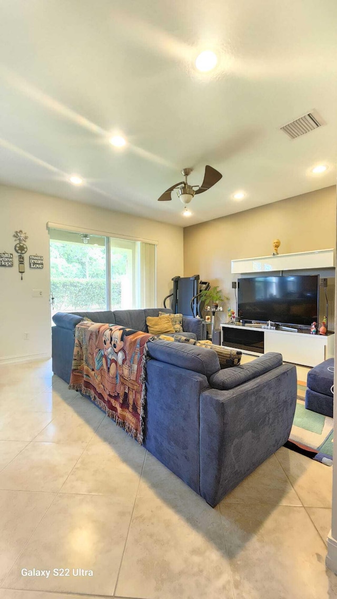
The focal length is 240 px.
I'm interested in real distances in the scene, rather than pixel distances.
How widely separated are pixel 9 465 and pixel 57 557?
2.55ft

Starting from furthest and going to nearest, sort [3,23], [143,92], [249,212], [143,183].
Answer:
1. [249,212]
2. [143,183]
3. [143,92]
4. [3,23]

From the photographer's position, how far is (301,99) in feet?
6.32

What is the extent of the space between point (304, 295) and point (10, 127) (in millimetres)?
4164

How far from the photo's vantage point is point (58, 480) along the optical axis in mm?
1424

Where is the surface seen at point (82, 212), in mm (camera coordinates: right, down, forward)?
(-1567, -1591, 4344)

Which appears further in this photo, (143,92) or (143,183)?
(143,183)

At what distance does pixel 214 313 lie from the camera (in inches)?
207

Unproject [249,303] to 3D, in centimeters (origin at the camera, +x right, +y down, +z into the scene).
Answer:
(150, 8, 441)

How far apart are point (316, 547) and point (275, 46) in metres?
2.76

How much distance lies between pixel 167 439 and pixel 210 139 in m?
2.74

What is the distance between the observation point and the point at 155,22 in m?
1.39

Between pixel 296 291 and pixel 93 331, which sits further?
pixel 296 291

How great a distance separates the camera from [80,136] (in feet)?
7.87

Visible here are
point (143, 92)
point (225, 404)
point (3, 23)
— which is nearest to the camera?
point (225, 404)

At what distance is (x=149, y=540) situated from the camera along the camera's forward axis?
3.54 feet

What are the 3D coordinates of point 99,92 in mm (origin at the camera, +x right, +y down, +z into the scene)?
(-543, -1630, 1873)

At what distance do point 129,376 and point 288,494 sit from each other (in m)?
1.18

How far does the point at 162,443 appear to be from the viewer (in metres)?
1.50

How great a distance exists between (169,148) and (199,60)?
1.04 m

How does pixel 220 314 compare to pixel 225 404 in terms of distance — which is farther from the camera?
pixel 220 314

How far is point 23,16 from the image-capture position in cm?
135

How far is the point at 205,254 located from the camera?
18.0 ft
